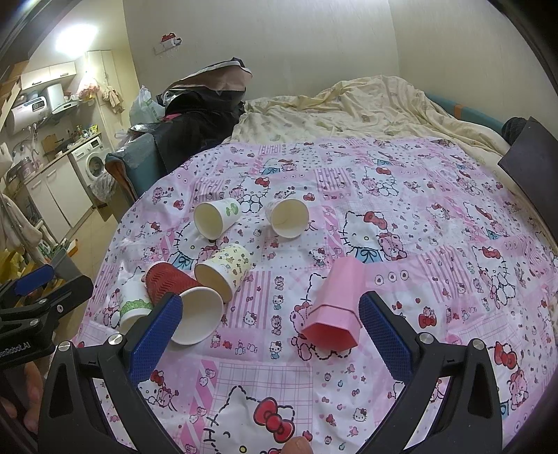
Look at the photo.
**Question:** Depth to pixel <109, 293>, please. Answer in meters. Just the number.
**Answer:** 0.318

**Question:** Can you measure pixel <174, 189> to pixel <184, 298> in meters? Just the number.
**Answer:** 0.381

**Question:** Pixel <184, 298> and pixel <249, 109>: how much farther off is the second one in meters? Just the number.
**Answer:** 1.066

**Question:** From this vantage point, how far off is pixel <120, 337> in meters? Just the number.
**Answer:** 0.066

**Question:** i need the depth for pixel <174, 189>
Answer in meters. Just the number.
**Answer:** 0.522

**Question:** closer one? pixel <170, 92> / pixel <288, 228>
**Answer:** pixel <288, 228>

